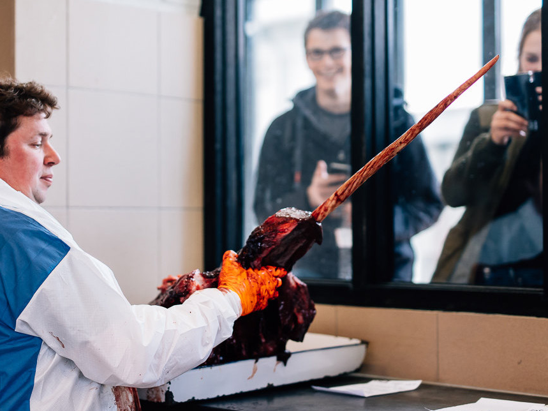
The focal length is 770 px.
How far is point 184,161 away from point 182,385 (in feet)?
4.10

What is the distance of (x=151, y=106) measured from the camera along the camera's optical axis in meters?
2.82

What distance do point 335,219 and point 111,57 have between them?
97cm

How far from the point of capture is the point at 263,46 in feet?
9.71

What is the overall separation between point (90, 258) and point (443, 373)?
3.89ft

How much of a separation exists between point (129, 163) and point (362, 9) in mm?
966

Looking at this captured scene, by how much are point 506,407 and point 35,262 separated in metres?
1.14

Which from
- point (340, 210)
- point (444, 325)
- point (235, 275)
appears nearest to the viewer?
point (235, 275)

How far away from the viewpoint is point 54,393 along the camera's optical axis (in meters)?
1.48

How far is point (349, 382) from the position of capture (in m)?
2.23

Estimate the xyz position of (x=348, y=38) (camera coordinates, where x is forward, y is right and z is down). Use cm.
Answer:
(267, 26, -58)

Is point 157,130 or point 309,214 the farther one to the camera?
point 157,130

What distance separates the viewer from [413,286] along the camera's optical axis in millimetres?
2351

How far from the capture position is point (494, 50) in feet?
7.70

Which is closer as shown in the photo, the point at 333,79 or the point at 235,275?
the point at 235,275

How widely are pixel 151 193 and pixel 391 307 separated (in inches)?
39.0

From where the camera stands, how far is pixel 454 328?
2.21 metres

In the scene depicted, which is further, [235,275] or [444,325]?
[444,325]

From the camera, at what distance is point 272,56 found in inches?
115

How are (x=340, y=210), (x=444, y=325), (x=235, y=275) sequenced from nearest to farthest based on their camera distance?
(x=235, y=275)
(x=444, y=325)
(x=340, y=210)

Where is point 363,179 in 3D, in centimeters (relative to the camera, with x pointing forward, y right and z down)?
(174, 20, -6)

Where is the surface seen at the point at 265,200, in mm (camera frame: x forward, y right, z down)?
(2909, -32, -20)

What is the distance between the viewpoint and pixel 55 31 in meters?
2.52
